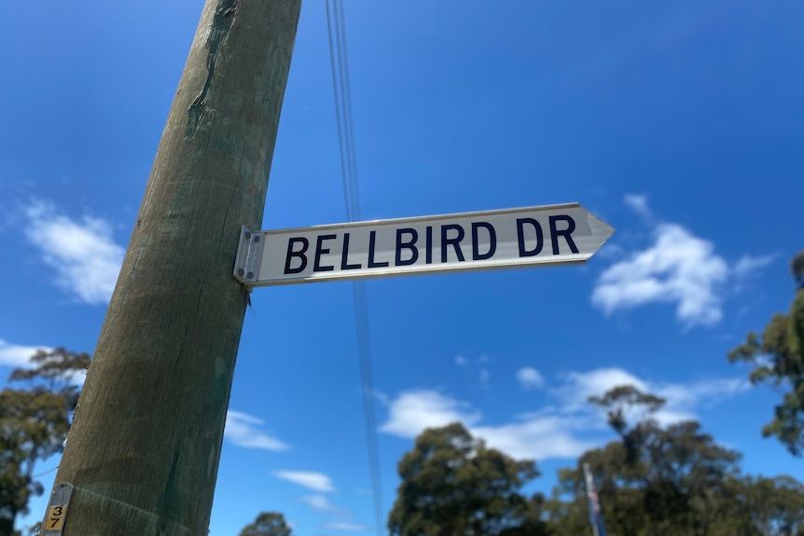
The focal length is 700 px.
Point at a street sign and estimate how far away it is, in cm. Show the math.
Location: (419, 245)
Edges: (237, 259), (612, 228)
Span in the image = √((612 - 237)² + (259 - 228)²) = 376 px
Real span ≈ 95.0 cm
Depth = focal length × real span / span in the image = 700 × 95.0 / 376 = 176.9 cm
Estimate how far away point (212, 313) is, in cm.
146.0
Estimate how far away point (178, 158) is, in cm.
161.4
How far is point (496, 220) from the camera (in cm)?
182.1
